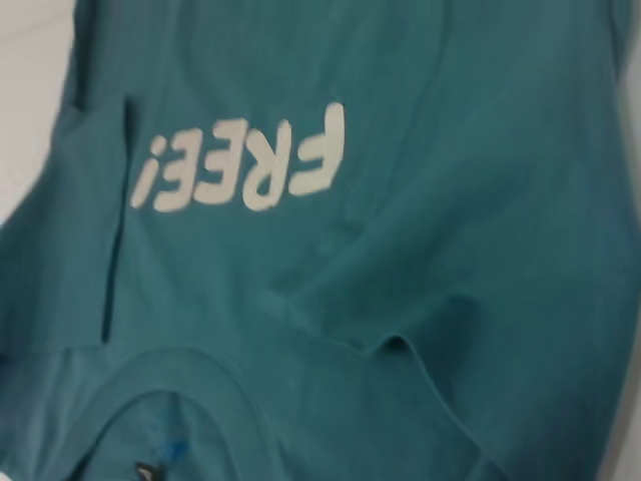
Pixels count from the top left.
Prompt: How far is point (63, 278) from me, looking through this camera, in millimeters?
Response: about 432 millimeters

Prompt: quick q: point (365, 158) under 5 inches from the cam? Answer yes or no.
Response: no

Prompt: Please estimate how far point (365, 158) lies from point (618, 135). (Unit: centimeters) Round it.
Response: about 11 centimeters

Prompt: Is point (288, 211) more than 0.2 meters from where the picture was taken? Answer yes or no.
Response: yes

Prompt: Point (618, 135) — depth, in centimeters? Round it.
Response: about 22 centimeters

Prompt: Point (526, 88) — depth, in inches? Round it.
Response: about 10 inches

